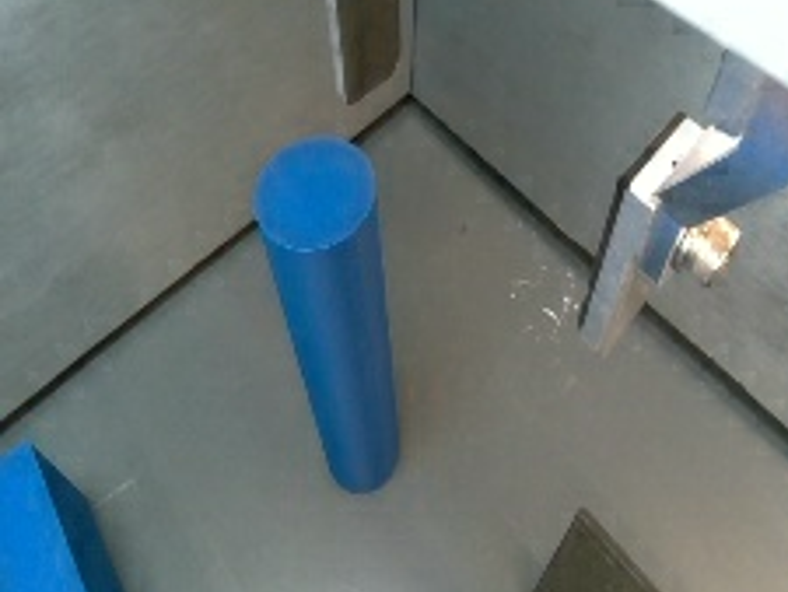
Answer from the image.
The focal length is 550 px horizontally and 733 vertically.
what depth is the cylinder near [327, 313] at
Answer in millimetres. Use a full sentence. The cylinder near [327, 313] lies at roughly 192 millimetres from the camera.
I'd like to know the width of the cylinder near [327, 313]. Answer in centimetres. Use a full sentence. The true width of the cylinder near [327, 313] is 3.5 centimetres.
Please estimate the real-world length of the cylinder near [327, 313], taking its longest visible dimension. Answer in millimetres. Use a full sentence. The object referred to as the cylinder near [327, 313] is roughly 147 millimetres long.
